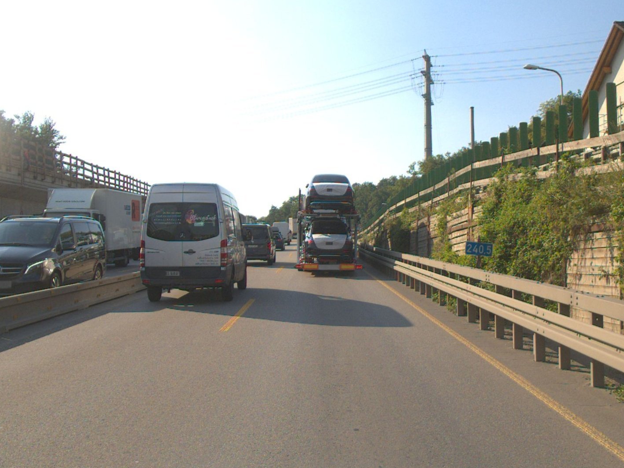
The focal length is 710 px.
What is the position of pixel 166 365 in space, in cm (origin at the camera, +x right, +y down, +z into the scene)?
(-167, 145, 827)

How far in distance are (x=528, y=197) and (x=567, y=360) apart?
6593 millimetres

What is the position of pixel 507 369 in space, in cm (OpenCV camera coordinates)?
(228, 150, 819)

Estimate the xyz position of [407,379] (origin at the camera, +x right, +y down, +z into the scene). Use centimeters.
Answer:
(101, 147, 749)

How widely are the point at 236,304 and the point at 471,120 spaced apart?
40.5 meters

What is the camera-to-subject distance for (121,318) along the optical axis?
43.4 feet

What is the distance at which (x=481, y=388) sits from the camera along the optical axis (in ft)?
23.3

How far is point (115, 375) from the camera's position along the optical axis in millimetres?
7790

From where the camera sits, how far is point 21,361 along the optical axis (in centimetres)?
853

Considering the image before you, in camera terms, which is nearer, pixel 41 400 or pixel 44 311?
pixel 41 400

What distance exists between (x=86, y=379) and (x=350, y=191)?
1900 centimetres

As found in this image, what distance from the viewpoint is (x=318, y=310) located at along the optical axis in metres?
14.6

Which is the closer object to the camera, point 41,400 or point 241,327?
point 41,400

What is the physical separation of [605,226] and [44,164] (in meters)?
35.3

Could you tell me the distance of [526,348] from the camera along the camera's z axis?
31.4 feet

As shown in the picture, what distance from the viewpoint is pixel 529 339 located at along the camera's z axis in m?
10.4

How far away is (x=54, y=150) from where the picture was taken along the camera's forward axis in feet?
136

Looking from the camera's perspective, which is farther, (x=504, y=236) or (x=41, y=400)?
(x=504, y=236)

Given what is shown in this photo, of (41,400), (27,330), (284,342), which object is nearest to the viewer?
(41,400)

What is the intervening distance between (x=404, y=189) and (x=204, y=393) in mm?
27536

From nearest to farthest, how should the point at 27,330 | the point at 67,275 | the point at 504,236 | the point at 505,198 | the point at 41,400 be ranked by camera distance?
1. the point at 41,400
2. the point at 27,330
3. the point at 504,236
4. the point at 505,198
5. the point at 67,275

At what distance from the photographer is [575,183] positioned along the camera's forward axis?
11841 mm

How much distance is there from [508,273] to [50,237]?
1096 centimetres
